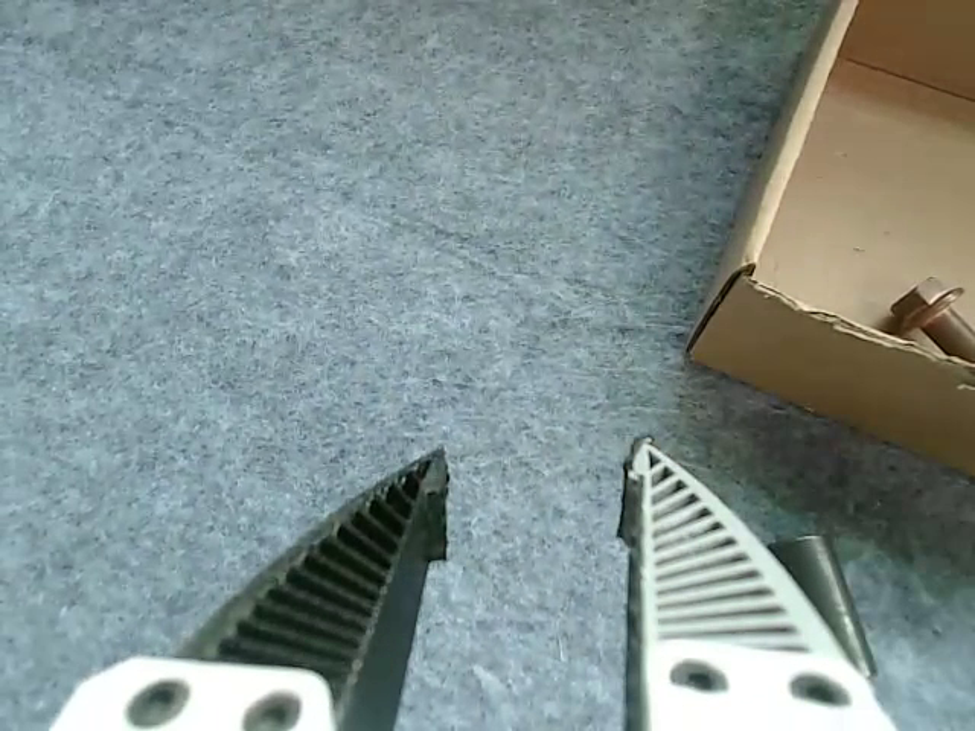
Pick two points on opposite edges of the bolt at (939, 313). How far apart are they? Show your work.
Actual size ≈ 1.5 cm
Endpoints: (931, 337), (949, 288)
Size in the image = √((949 − 931)² + (337 − 288)²) = 52 px
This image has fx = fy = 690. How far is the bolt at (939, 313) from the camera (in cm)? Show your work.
Distance = focal length × actual size / size in the image = 690 × 1.5 / 52 = 19.9 cm
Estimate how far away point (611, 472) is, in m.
0.198
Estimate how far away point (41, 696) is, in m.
0.173
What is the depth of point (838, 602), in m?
0.168
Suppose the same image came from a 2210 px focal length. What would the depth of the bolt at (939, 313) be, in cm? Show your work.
Distance = focal length × actual size / size in the image = 2210 × 1.5 / 52 = 63.8 cm
